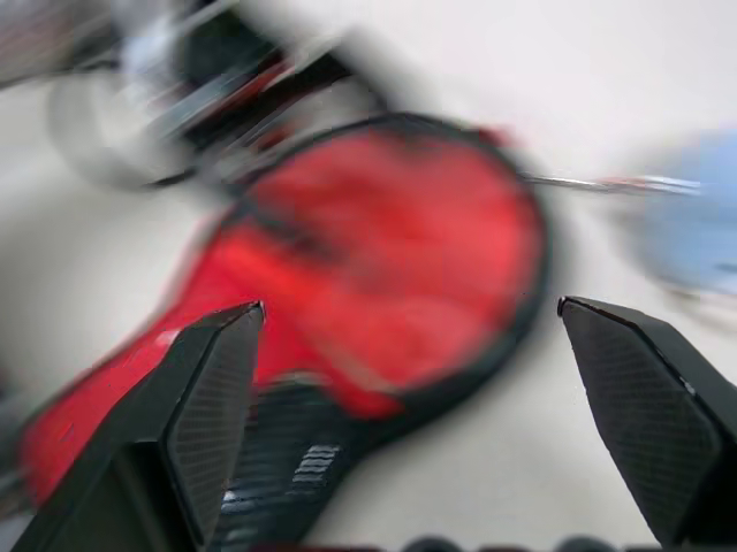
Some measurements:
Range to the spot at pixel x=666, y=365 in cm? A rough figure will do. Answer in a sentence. The camera is separated from the spot at pixel x=666, y=365 by 7 cm.
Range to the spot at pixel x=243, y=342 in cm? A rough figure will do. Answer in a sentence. The camera is separated from the spot at pixel x=243, y=342 by 9 cm.
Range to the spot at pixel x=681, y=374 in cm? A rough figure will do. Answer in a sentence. The camera is separated from the spot at pixel x=681, y=374 by 6 cm.
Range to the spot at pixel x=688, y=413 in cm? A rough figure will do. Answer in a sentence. The camera is separated from the spot at pixel x=688, y=413 by 6 cm.
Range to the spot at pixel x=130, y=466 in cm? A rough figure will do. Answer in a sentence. The camera is separated from the spot at pixel x=130, y=466 by 6 cm.
